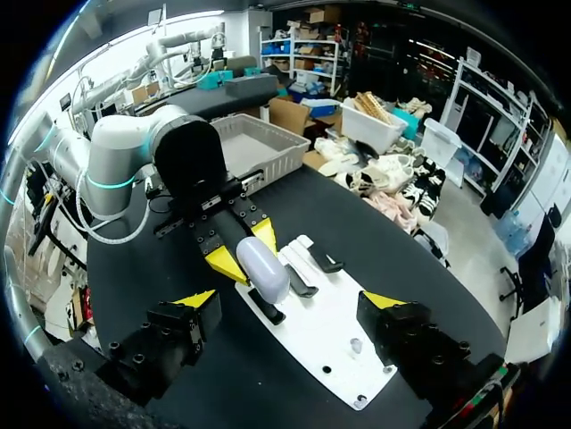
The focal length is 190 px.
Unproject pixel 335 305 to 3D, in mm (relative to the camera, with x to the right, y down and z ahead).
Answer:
(72, 128, 274)

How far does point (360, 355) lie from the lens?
0.725ft

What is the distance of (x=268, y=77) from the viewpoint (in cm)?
105.4

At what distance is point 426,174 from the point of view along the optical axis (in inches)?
33.85

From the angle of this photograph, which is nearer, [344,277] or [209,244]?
[209,244]

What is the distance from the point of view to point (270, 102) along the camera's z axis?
142.9cm

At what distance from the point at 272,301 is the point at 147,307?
0.989 ft

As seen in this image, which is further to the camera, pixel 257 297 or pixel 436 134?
pixel 436 134

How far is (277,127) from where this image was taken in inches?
19.91

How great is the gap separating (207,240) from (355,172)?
725 mm

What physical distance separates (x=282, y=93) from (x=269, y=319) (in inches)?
131.42

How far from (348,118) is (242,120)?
2.529 feet

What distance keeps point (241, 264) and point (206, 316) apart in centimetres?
5.3

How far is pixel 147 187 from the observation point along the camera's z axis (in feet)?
0.617

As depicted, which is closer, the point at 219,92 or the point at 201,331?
the point at 201,331

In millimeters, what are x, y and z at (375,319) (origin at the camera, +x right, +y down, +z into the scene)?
(45, 50, 82)

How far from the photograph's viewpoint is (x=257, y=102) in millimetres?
1146

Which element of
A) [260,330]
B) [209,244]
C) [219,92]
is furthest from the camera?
[219,92]

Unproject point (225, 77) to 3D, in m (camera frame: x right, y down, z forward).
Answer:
(-0.646, -1.480, 1.387)

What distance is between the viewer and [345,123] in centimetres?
109.3

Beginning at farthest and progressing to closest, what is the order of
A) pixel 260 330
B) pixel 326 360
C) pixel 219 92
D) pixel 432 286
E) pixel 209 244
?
pixel 219 92 → pixel 432 286 → pixel 260 330 → pixel 326 360 → pixel 209 244

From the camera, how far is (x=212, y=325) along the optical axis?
0.090 metres

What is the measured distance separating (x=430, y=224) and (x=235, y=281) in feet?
5.528
